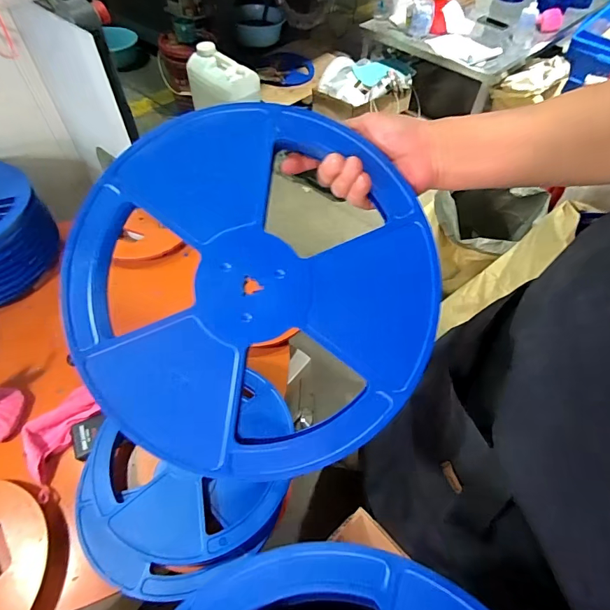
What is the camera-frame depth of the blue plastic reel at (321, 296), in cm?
34.9
